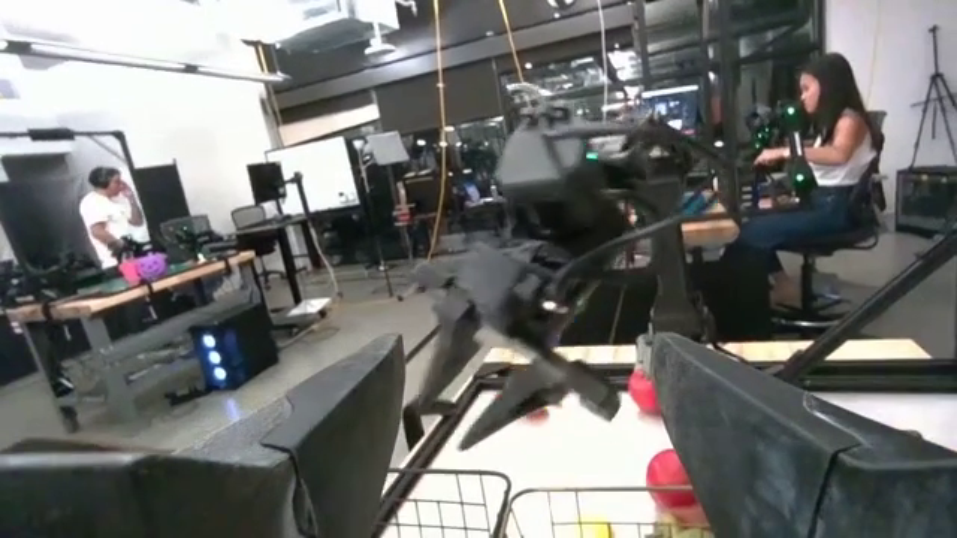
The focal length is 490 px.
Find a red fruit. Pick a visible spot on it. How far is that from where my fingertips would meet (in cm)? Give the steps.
Where the fingertips would meet: pixel (528, 358), depth ≈ 11.0 cm
Red fruit: pixel (639, 383), depth ≈ 72.8 cm
Forward = object depth - fingertip depth = 72.8 - 11.0 = 61.8 cm
Right of the fingertips ≈ 22.5 cm
Down from the fingertips ≈ 14.7 cm
Distance = √(forward² + right² + down²) = √(61.8² + 22.5² + 14.7²) = 67.4 cm
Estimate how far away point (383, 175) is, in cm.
476.4
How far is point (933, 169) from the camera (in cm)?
347.1
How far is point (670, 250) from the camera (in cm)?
69.1
